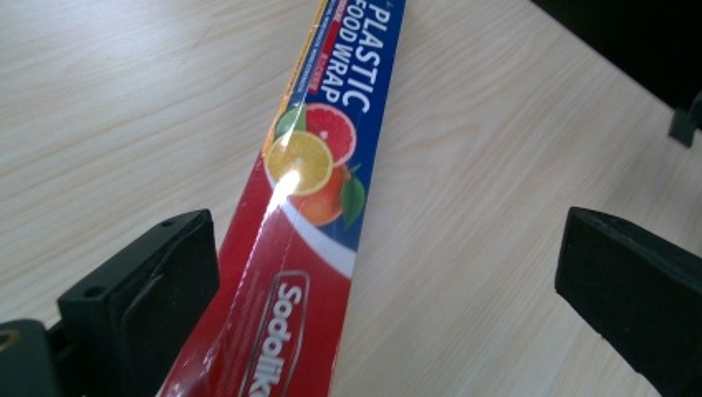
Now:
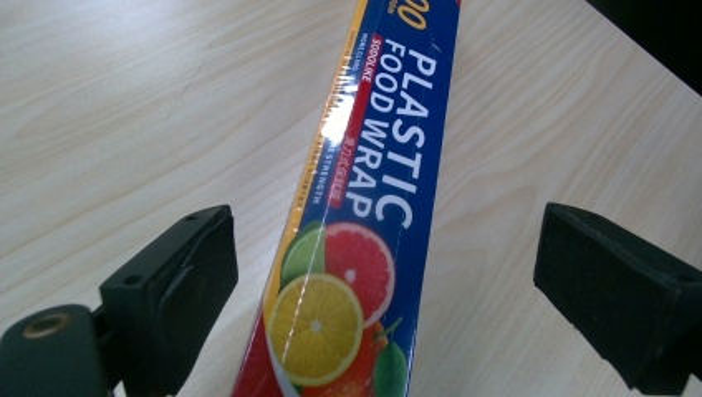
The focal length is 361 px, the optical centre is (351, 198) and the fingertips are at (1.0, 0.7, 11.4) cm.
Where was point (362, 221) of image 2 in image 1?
[333, 104]
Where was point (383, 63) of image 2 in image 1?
[349, 11]
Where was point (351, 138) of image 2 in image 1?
[325, 54]
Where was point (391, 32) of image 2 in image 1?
out of view
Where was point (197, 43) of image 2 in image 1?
[206, 13]
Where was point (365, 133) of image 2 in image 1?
[335, 52]
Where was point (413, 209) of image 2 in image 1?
[370, 101]
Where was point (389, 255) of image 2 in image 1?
[352, 126]
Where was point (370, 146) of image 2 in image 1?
[338, 60]
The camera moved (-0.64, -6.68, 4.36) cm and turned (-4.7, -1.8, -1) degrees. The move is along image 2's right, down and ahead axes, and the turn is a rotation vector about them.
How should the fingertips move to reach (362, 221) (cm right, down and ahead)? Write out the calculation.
Same point in image 1: (333, 104)
Lens distortion: small
Without the rotation = (333, 104) rotated by (4.7, 1.8, 1) degrees = (346, 72)
Disparity in y = 72 - 221 = -149 px
Pixels from centre = 72 - 198 = -126 px
Depth = (focal length × move down - pixels from centre × move ahead) / disparity = (361 × (-6.68) - (-126) × 4.36) / (-149) = (-2411.48 - (-549.36)) / (-149) = -1862.12 / (-149) = 12.5 cm
Right of the camera = (x - centre x) × depth / focal length = (362 - 351) × 12.5 / 361 = 0.4 cm
Down from the camera = (y - centre y) × depth / focal length = (221 - 198) × 12.5 / 361 = 0.8 cm
Offset = (right, down, depth) - fingertips = (0.4, 0.8, 12.5) - (1.0, 0.7, 11.4) = (-0.6, 0.1, 1.1) cm
Between the fingers? maybe
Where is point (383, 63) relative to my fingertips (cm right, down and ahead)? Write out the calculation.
Same point in image 1: (349, 11)
Lens distortion: small
Without the rotation = (349, 11) rotated by (4.7, 1.8, 1) degrees = (364, -28)
Disparity in y = -28 - 63 = -91 px
Pixels from centre = -28 - 198 = -226 px
Depth = (focal length × move down - pixels from centre × move ahead) / disparity = (361 × (-6.68) - (-226) × 4.36) / (-91) = (-2411.48 - (-985.36)) / (-91) = -1426.12 / (-91) = 15.7 cm
Right of the camera = (x - centre x) × depth / focal length = (383 - 351) × 15.7 / 361 = 1.4 cm
Down from the camera = (y - centre y) × depth / focal length = (63 - 198) × 15.7 / 361 = -5.9 cm
Offset = (right, down, depth) - fingertips = (1.4, -5.9, 15.7) - (1.0, 0.7, 11.4) = (0.4, -6.6, 4.3) cm
Between the fingers? no
